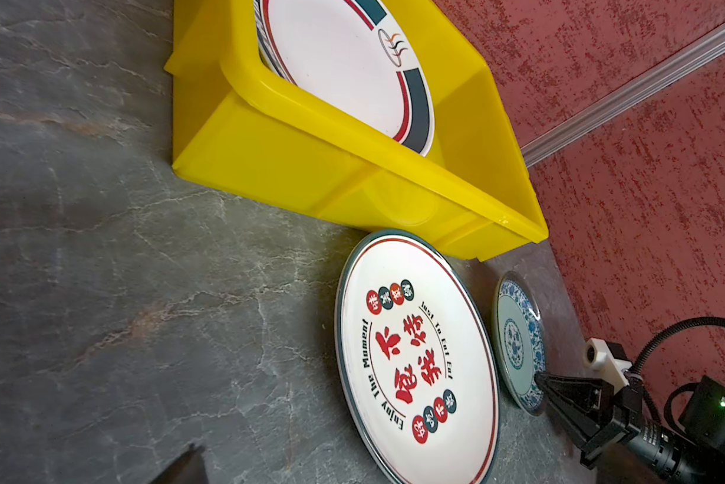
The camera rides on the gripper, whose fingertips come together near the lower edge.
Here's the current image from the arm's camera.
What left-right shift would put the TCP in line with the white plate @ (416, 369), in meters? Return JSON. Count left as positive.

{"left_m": -0.014}

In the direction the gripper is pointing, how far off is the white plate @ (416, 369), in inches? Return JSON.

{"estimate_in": 7.2}

